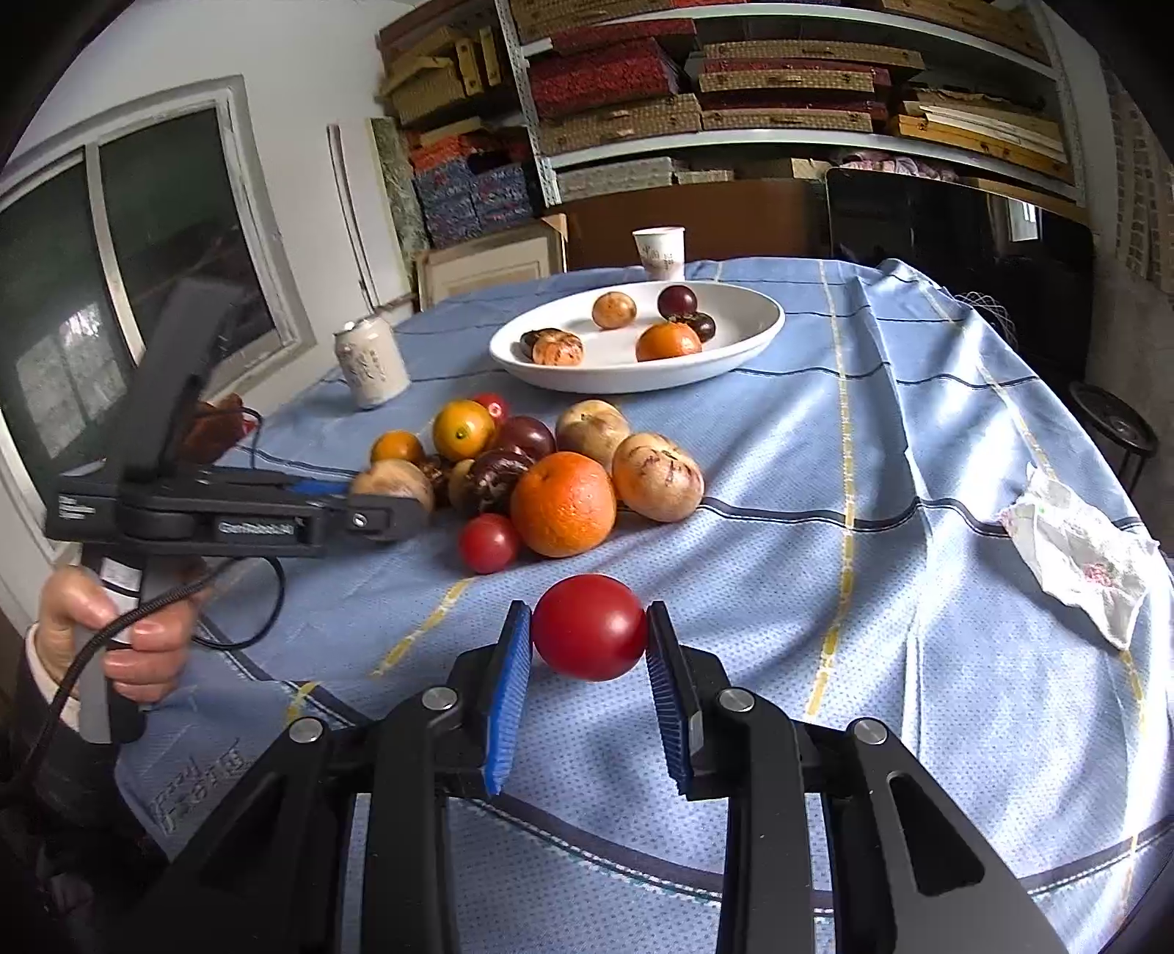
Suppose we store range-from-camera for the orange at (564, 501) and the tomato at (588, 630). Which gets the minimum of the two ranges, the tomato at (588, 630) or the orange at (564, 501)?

the tomato

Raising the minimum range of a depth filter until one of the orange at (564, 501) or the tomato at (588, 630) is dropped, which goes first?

the tomato

